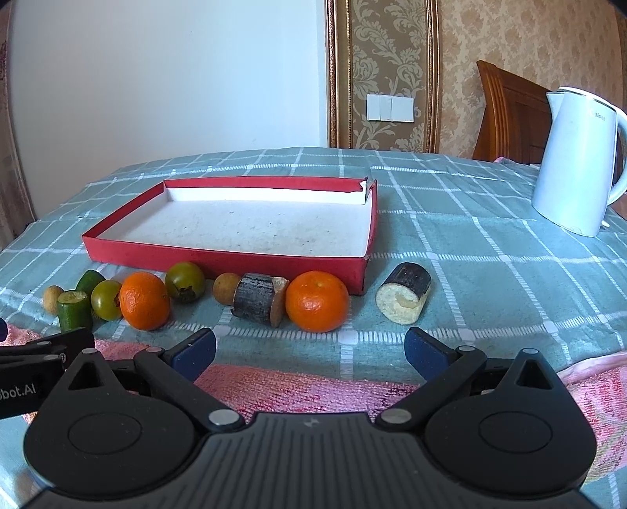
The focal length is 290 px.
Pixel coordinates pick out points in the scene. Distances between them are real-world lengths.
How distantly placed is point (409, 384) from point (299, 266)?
0.383 ft

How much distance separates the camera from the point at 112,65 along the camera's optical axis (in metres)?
0.655

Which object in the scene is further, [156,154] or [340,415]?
[156,154]

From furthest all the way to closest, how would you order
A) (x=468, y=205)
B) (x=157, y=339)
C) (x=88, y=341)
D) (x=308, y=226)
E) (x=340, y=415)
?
(x=468, y=205) → (x=308, y=226) → (x=157, y=339) → (x=88, y=341) → (x=340, y=415)

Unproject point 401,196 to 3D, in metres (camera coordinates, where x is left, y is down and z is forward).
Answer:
(-0.135, -0.097, 0.416)

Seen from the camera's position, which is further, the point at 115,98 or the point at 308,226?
the point at 115,98

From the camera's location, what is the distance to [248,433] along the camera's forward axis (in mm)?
50

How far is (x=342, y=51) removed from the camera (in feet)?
2.380

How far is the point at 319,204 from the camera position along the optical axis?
38.0 centimetres

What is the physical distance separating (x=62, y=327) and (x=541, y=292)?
1.438 feet

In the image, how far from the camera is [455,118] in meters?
0.961

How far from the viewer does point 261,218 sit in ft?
1.157

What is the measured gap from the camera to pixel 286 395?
14.6 cm

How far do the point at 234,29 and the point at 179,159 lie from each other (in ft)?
1.591

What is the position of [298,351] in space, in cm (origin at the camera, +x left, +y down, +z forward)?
(0.8, 6.0, 18.6)

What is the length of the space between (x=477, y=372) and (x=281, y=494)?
0.066 metres

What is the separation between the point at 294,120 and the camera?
90.8 cm

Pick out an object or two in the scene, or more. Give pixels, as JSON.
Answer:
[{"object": "white kettle", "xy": [580, 165]}]
